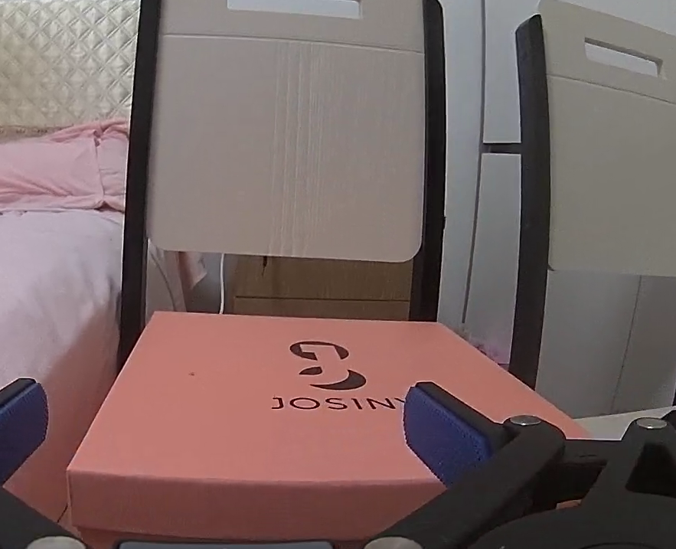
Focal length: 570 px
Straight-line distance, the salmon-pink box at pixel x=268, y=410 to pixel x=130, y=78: 113.1 centimeters.
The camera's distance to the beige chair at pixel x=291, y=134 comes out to 58.3 centimeters.
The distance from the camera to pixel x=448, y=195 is 155.9 centimeters.
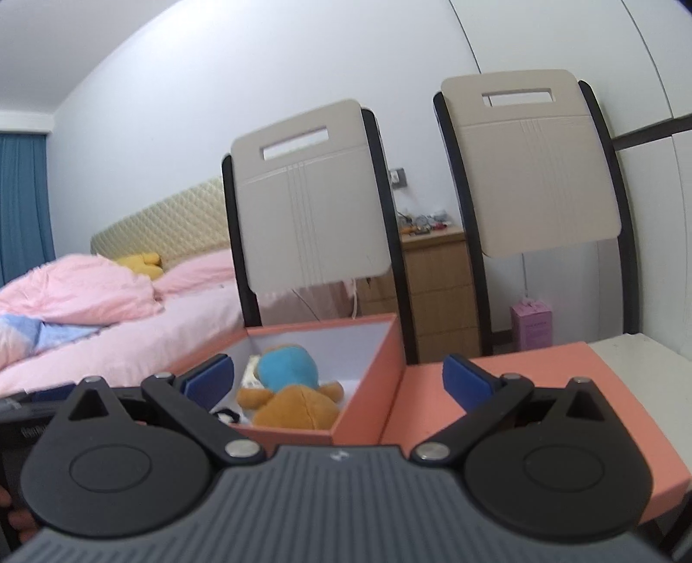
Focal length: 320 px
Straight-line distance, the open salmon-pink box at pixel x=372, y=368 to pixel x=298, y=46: 165.1 centimeters.
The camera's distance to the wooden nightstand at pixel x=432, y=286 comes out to 98.2 centimeters.
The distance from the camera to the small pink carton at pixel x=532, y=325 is 101.1 centimeters.
